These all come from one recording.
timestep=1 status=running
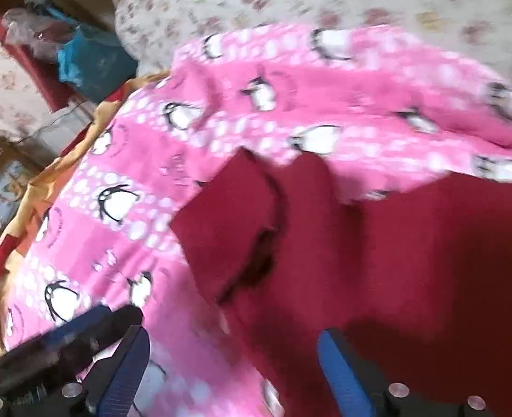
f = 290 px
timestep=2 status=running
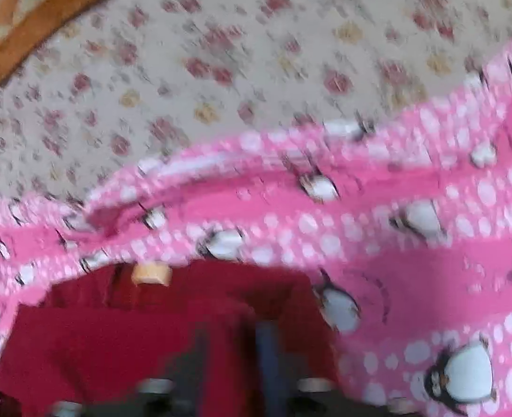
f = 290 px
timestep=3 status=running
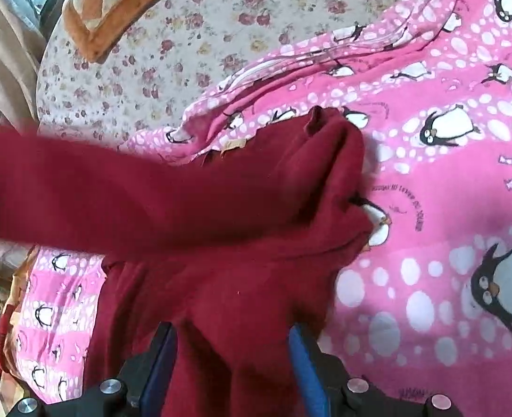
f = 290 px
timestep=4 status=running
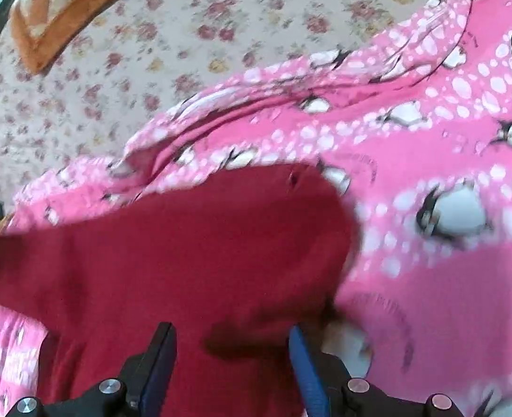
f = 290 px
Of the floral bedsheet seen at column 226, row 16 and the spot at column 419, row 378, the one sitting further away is the floral bedsheet seen at column 226, row 16.
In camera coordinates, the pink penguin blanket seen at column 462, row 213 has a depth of 15.3 centimeters.
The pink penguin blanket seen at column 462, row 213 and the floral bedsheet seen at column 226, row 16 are 35.0 centimeters apart.
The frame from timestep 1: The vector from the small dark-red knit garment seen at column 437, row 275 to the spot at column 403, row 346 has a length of 4.6 centimeters.
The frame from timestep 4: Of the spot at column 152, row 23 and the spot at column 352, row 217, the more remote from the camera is the spot at column 152, row 23.
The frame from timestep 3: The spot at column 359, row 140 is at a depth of 21.5 centimeters.
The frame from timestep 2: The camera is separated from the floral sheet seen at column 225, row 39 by 27.3 centimeters.
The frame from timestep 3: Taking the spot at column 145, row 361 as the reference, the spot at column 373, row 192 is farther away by 12.1 centimeters.
